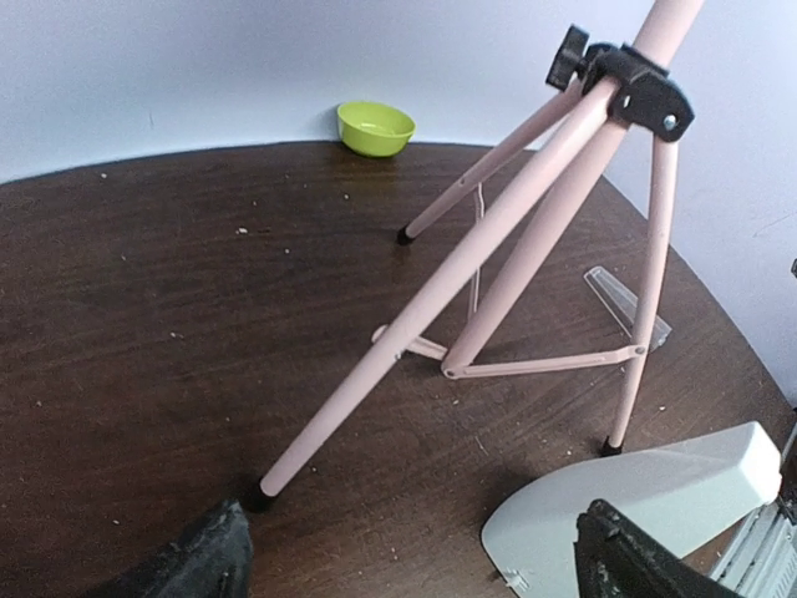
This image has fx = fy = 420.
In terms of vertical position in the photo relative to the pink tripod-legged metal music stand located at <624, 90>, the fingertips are further down.
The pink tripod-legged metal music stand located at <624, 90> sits 173 mm from the gripper's fingertips.
